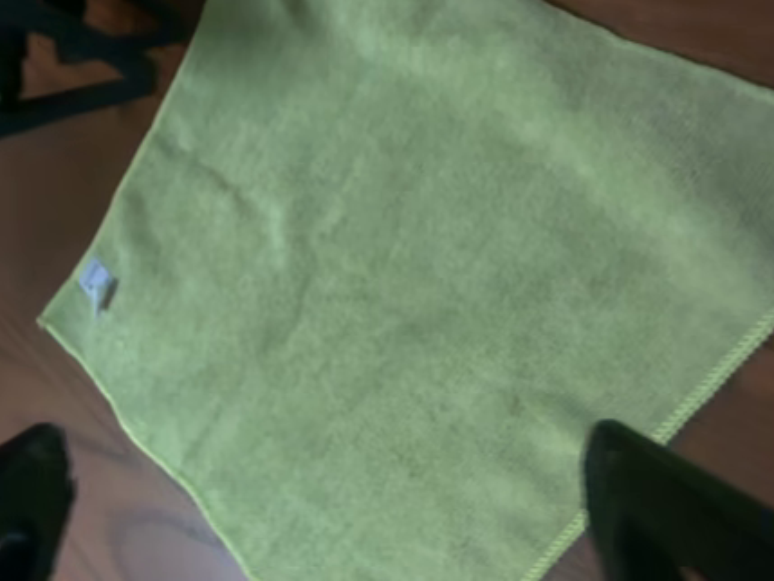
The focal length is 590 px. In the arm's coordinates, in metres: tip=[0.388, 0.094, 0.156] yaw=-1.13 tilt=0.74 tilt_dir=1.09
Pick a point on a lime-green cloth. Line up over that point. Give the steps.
Lime-green cloth: pixel (475, 222)
Where the gripper would land: (517, 388)
Error right in the image ≈ -0.014 m
Error up in the image ≈ 0.071 m
Image right, in the arm's axes = (cos(yaw), sin(yaw)) = (cos(-1.13), sin(-1.13)) = (0.427, -0.904)
Image up, in the arm's axes = (-sin(yaw), cos(yaw)) = (0.904, 0.427)
Move = error right · image right + error up · image up = -0.014 · (0.427, -0.904) + 0.071 · (0.904, 0.427) = (0.058, 0.043) m
Target = tip + move = (0.388, 0.094) + (0.058, 0.043) = (0.446, 0.137) m
Length of the move = √(0.058² + 0.043²) = 0.072 m
Already lined up (within 0.02 m)? 0.072 ≥ 0.02, so no
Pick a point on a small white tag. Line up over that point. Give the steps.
Small white tag: pixel (98, 284)
Where the gripper would land: (517, 388)
Error right in the image ≈ -0.251 m
Error up in the image ≈ 0.053 m
Image right, in the arm's axes = (cos(yaw), sin(yaw)) = (cos(-1.13), sin(-1.13)) = (0.427, -0.904)
Image up, in the arm's axes = (-sin(yaw), cos(yaw)) = (0.904, 0.427)
Move = error right · image right + error up · image up = -0.251 · (0.427, -0.904) + 0.053 · (0.904, 0.427) = (-0.059, 0.250) m
Target = tip + move = (0.388, 0.094) + (-0.059, 0.250) = (0.329, 0.344) m
Length of the move = √((-0.059)² + 0.250²) = 0.257 m
Already lined up (within 0.02 m)? 0.257 ≥ 0.02, so no
